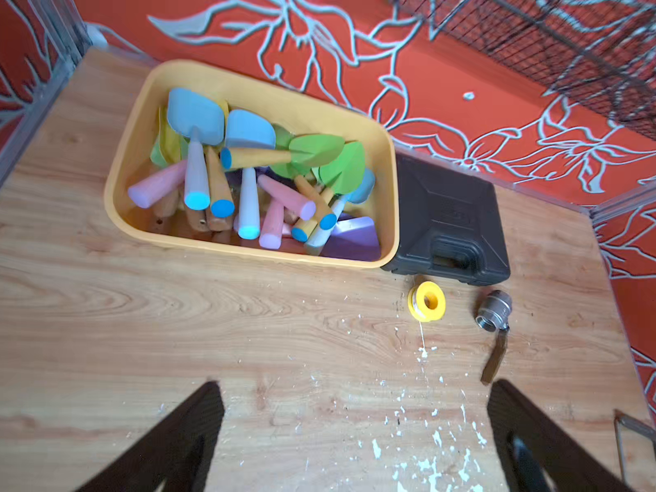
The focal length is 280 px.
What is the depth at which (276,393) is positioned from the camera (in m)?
0.355

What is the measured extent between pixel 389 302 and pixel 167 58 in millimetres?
495

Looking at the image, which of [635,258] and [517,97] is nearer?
[517,97]

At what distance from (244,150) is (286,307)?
0.204 meters

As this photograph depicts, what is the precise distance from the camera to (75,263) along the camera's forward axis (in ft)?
1.131

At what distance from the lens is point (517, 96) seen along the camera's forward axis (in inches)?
18.11

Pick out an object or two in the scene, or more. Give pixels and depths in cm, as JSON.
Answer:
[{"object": "green-bladed shovel", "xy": [317, 149], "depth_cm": 46.6}]

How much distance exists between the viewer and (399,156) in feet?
1.498

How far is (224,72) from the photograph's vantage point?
1.295 ft

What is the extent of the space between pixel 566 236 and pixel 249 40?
76.7cm

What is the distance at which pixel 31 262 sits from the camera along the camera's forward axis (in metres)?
0.335

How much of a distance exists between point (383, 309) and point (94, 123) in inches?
18.63

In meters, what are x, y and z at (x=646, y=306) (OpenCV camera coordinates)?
(0.768, 0.137, 0.597)

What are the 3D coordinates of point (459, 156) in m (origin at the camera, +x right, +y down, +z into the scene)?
(0.302, -0.190, 0.598)

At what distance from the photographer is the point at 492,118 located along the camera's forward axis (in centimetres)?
50.3

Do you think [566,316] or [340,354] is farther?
[566,316]

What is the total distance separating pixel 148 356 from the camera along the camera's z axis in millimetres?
334

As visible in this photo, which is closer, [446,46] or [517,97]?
[446,46]
